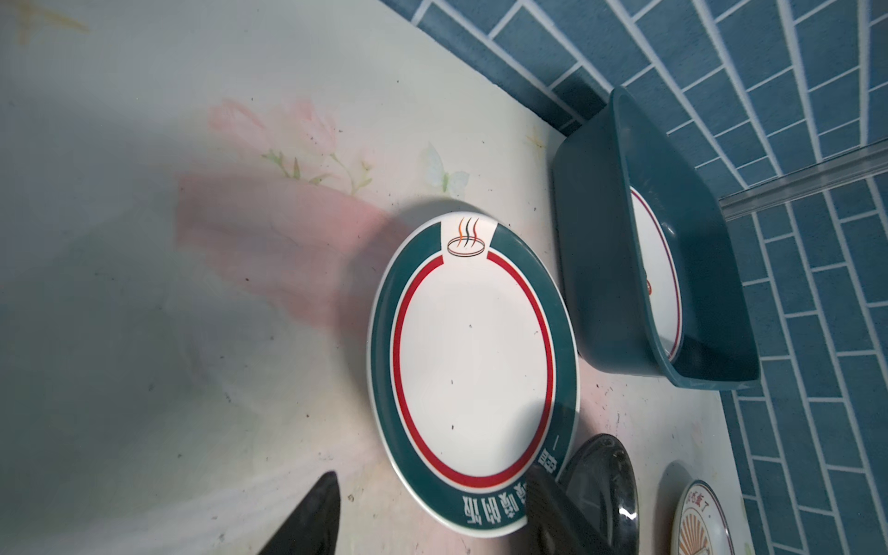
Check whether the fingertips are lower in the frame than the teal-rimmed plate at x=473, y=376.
yes
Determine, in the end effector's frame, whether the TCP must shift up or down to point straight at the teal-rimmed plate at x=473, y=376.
down
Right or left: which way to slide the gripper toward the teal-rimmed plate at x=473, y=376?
right
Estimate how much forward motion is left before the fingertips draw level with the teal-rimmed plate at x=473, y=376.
4.0 inches
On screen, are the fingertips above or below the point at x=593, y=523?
above
